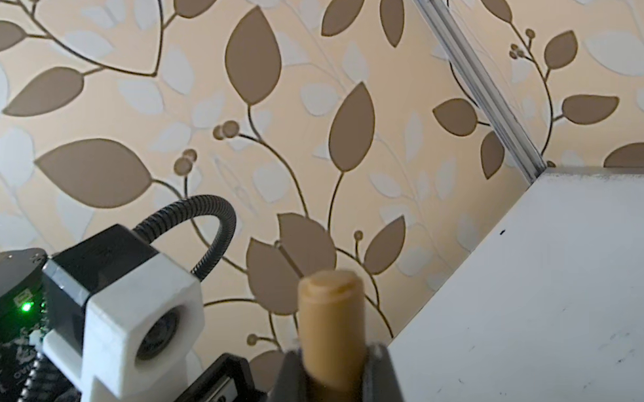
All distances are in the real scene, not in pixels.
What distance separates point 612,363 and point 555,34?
0.437 m

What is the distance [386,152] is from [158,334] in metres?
0.695

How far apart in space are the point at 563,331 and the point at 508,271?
15.5 centimetres

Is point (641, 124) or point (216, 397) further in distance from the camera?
point (641, 124)

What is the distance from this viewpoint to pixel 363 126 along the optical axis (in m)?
0.798

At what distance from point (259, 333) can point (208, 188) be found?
0.795ft

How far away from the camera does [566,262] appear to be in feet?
2.012

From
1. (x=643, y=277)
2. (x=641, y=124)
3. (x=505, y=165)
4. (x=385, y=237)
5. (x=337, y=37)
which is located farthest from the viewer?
(x=505, y=165)

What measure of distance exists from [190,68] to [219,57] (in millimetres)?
50

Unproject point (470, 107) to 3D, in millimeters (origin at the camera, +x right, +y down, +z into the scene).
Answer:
(299, -179, 862)

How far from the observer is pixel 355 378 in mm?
93

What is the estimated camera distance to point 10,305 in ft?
0.735

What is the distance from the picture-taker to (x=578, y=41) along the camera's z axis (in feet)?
2.043

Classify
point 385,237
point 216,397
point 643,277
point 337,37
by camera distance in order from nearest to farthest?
point 216,397
point 643,277
point 337,37
point 385,237

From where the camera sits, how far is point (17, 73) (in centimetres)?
63.5

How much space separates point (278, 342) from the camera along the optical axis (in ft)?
2.591

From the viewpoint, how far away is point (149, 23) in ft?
2.222

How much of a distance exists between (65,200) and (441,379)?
1.922ft

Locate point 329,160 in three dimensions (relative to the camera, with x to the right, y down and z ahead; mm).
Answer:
(16, -72, 784)

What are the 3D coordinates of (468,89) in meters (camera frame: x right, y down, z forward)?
(0.295, -0.211, 0.856)

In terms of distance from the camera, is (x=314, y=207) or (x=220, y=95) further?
(x=314, y=207)

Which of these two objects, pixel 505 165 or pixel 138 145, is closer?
pixel 138 145

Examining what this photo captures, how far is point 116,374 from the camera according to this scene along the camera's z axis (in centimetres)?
14.8
